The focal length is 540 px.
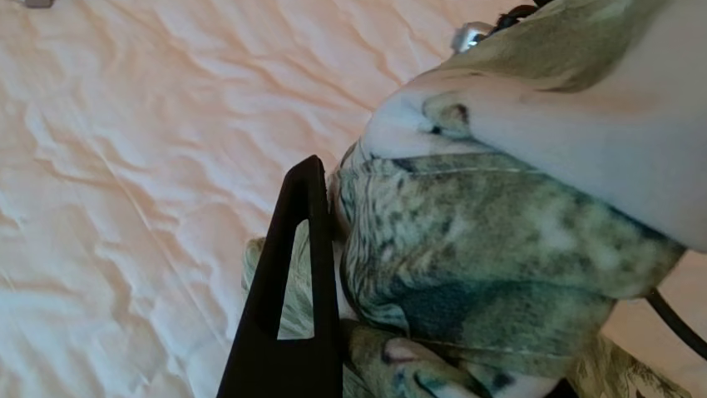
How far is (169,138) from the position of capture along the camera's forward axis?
0.569 metres

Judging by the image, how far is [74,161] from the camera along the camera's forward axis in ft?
1.774

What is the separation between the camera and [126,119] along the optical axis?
1.866 feet

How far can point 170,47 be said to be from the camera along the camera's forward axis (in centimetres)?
61.2

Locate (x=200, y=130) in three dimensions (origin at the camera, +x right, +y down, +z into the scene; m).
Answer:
(-0.168, -0.075, 0.578)

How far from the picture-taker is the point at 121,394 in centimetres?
46.8

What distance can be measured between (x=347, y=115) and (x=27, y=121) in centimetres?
34.7

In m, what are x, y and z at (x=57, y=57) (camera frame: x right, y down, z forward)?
(-0.336, -0.161, 0.583)

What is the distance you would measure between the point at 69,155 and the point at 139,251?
0.133 meters

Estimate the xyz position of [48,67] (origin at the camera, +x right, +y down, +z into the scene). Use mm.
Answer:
(-342, -148, 575)

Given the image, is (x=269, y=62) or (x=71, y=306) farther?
(x=269, y=62)

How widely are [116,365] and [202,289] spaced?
0.337 feet

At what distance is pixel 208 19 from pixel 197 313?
351 mm

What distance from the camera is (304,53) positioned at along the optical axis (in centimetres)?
63.7

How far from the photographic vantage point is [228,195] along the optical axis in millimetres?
559

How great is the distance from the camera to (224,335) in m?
0.502

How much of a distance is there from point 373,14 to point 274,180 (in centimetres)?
26.1

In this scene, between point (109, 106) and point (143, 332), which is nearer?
point (143, 332)

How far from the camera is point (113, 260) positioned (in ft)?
1.671

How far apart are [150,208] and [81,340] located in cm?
14.2

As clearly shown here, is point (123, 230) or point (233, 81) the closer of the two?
point (123, 230)
